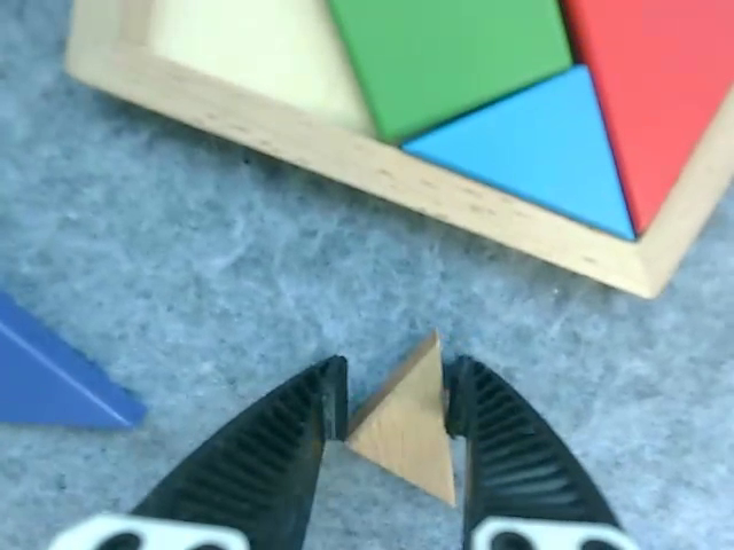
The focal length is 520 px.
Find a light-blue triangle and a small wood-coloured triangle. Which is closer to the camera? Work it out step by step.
Light-blue triangle: pixel (535, 142), depth ≈ 9.2 cm
Small wood-coloured triangle: pixel (412, 441), depth ≈ 11.5 cm
Depths: 9.2 < 11.5
Closer: light-blue triangle
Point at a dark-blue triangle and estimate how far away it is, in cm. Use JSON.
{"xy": [45, 384], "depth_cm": 11.5}
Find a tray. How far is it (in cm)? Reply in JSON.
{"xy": [343, 138], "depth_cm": 9.4}
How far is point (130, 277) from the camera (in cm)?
11.5
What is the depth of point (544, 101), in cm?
8.9
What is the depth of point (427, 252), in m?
0.110
